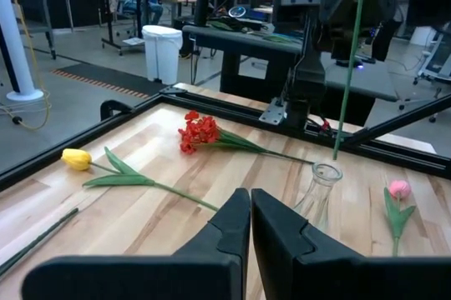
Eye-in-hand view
[INFO] measured fingertip distance to the green stem at (158, 184): 37 cm.
[INFO] forward reach from the fingertips to the vase: 21 cm.
[INFO] lateral correction for the vase: Right: 11 cm.
